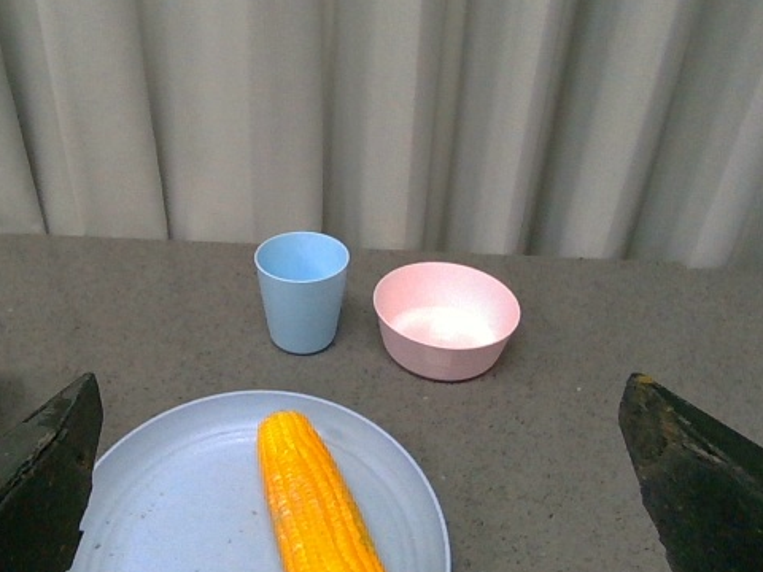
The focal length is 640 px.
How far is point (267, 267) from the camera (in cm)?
53.8
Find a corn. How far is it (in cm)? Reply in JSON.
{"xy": [320, 517], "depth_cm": 34.1}
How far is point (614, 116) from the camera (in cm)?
61.2
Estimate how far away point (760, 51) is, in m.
0.557
